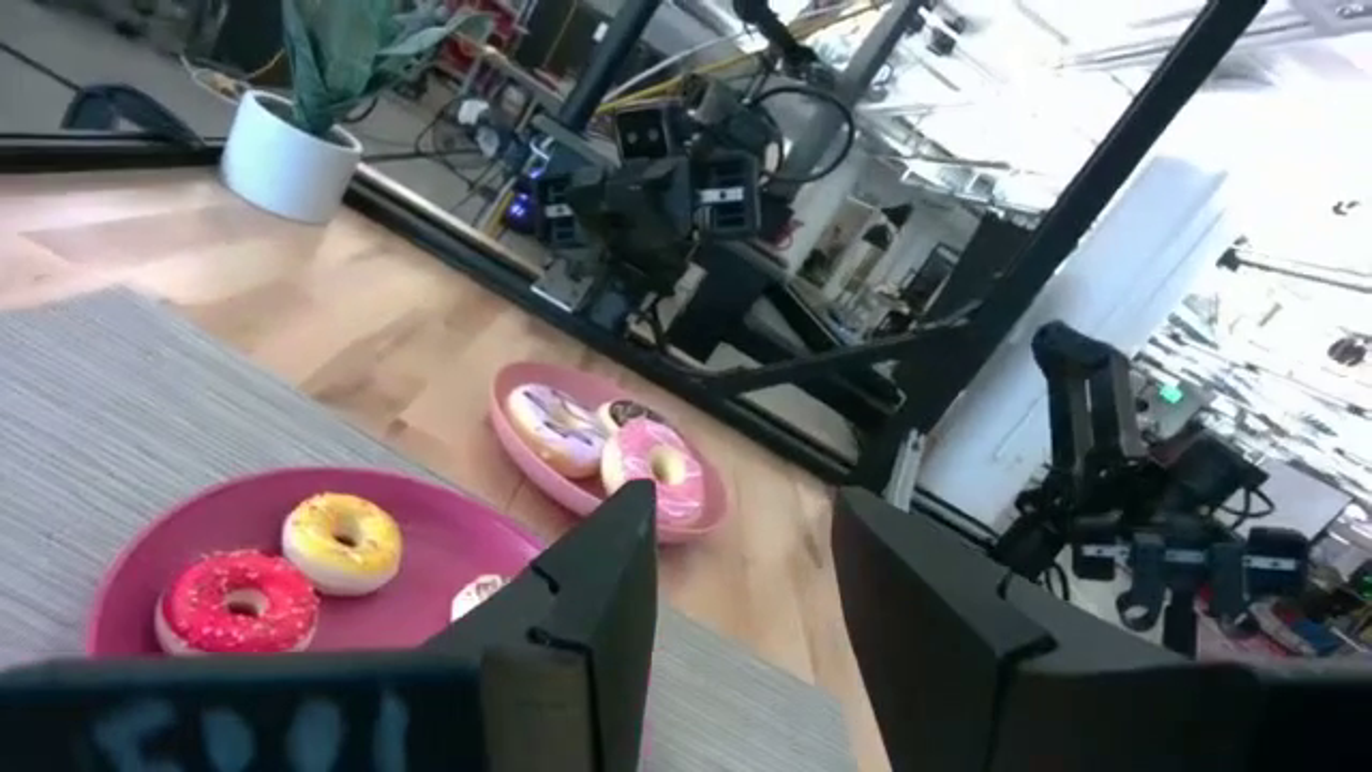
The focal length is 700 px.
When the yellow donut at (339,535) and the red donut at (241,601) are compared by distance to the camera, the closer is the red donut.
The real width of the yellow donut at (339,535) is roughly 4.3 cm.
